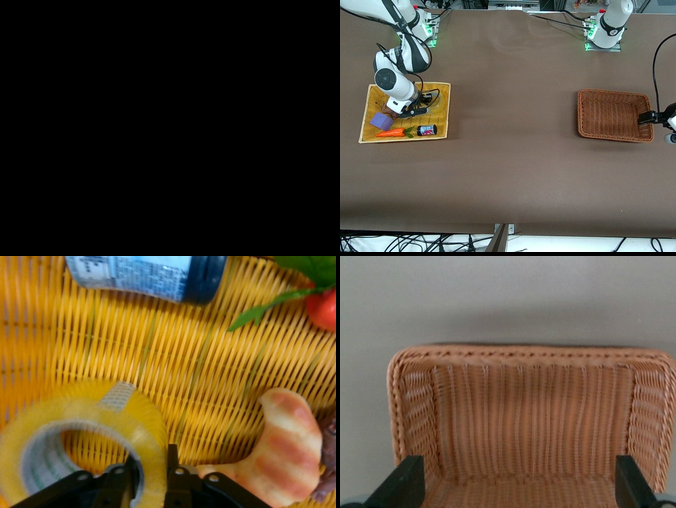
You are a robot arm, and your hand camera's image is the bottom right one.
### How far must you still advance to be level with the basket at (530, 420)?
about 0.281 m

